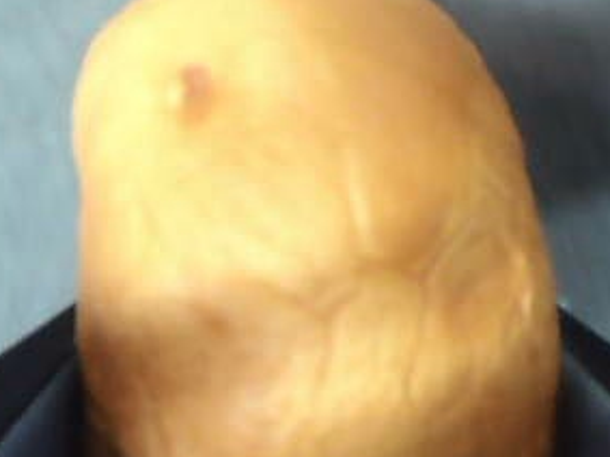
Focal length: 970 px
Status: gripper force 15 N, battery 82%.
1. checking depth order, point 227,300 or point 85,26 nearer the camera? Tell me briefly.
The closer one is point 227,300.
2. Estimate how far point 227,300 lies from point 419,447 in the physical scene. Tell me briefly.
2.1 centimetres
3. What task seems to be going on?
picking up or moving a food item
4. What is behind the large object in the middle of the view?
a plain grey surface
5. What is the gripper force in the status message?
15 N
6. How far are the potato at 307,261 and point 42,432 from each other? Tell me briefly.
Approximately 3.5 centimetres.
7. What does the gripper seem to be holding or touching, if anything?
a tan-brown, potato-like object
